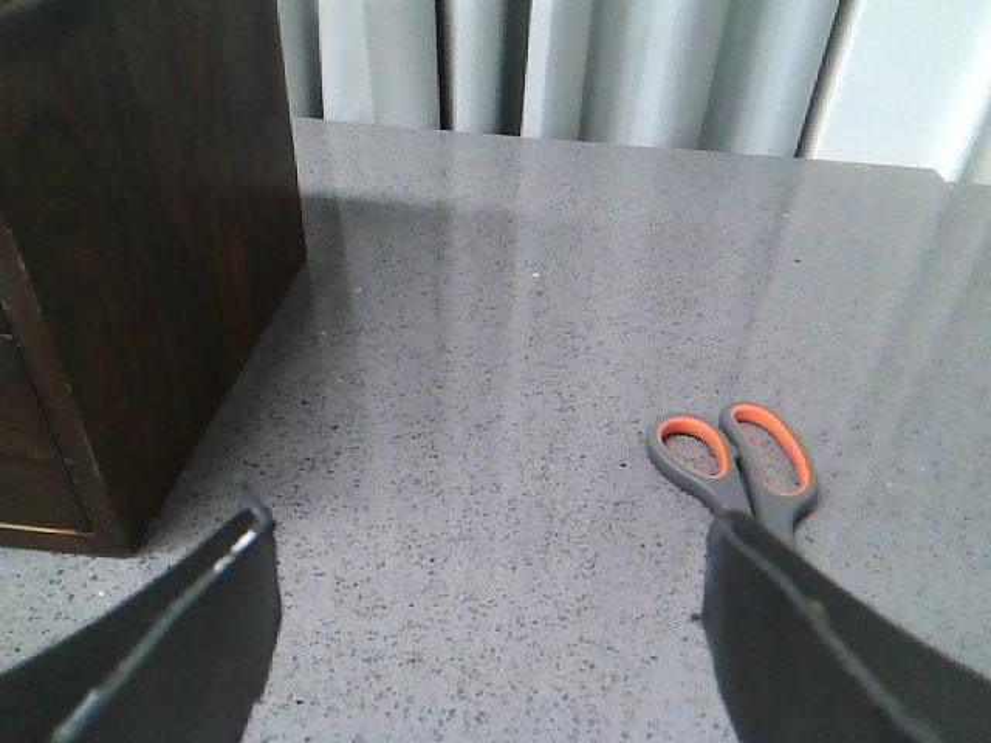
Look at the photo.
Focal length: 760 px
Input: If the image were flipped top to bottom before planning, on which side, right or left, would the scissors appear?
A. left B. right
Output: B.
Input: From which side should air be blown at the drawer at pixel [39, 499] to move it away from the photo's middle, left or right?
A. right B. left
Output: A.
